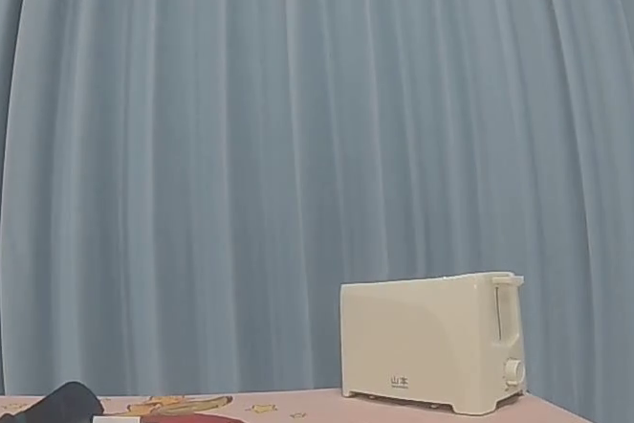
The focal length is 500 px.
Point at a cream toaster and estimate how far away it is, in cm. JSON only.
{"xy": [442, 343], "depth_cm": 56.0}
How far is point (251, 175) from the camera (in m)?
1.249
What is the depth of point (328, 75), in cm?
125.9
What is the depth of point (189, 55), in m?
1.265
